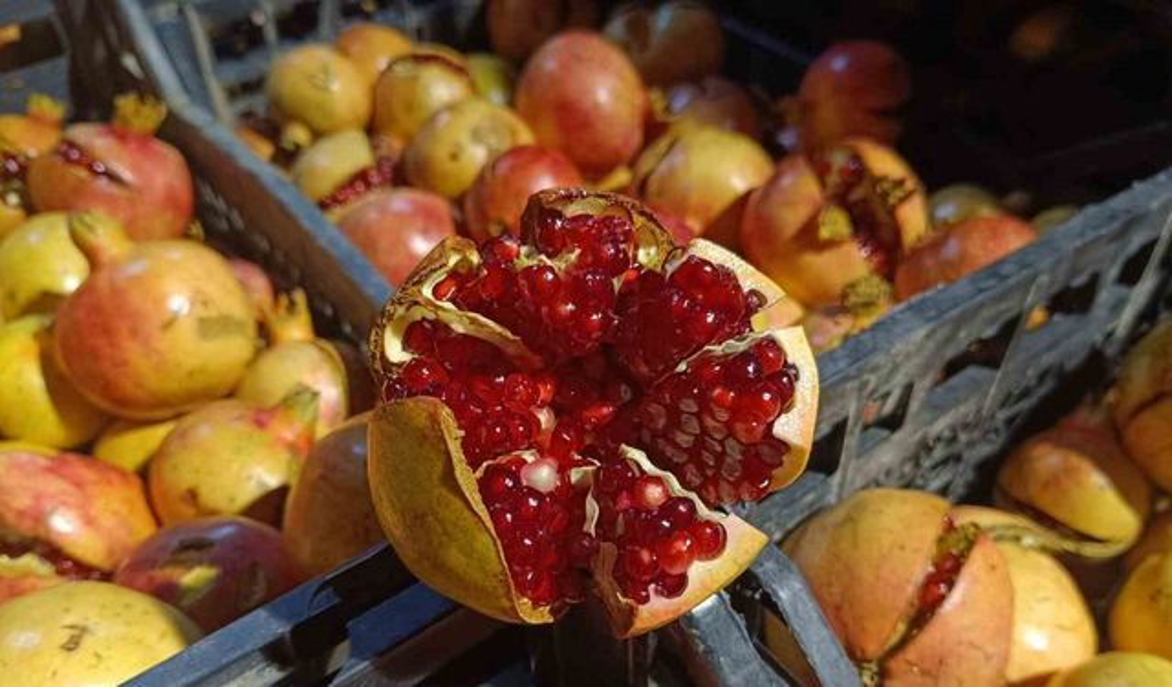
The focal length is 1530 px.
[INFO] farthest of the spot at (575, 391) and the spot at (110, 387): spot at (110, 387)
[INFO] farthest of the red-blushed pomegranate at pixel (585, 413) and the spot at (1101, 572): spot at (1101, 572)
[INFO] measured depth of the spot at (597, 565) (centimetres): 35
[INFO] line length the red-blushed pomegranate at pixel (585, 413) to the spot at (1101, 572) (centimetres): 25
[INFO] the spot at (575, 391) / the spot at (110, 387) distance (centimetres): 24
